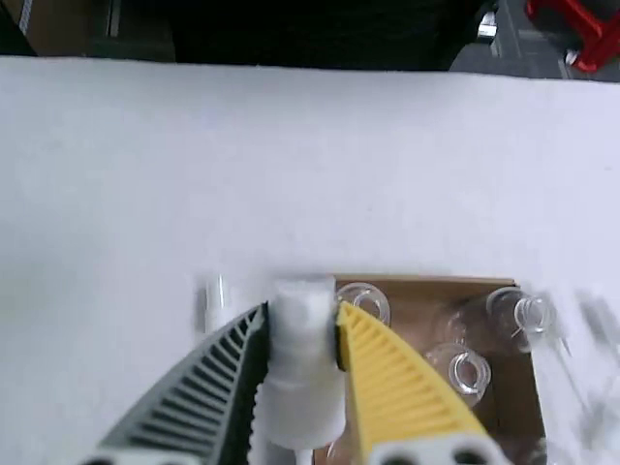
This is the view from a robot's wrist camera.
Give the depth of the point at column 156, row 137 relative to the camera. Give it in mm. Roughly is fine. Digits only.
387
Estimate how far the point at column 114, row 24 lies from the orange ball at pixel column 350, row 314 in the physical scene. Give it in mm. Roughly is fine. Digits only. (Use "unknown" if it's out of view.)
unknown
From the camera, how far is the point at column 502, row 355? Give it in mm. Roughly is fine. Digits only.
336
